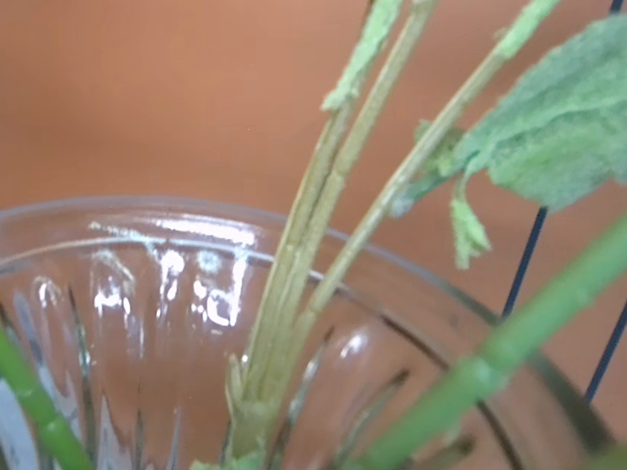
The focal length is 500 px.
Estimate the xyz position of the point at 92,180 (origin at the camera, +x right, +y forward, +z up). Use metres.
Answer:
(-0.129, 0.274, 0.030)

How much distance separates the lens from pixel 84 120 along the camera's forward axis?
10.37 inches

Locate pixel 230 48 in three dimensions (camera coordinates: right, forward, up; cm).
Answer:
(-4.1, 24.0, 8.4)

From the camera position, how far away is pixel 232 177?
0.259 metres

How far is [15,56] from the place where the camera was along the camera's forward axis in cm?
25.8

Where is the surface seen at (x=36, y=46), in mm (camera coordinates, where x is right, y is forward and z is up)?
(-156, 255, 103)

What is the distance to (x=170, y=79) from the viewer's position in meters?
0.249

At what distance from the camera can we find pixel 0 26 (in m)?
0.255

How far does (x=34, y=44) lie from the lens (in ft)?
0.835

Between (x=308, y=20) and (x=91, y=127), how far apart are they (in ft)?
0.426

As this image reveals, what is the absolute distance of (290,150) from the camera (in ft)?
0.822

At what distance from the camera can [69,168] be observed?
274mm

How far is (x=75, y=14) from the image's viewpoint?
0.807 feet
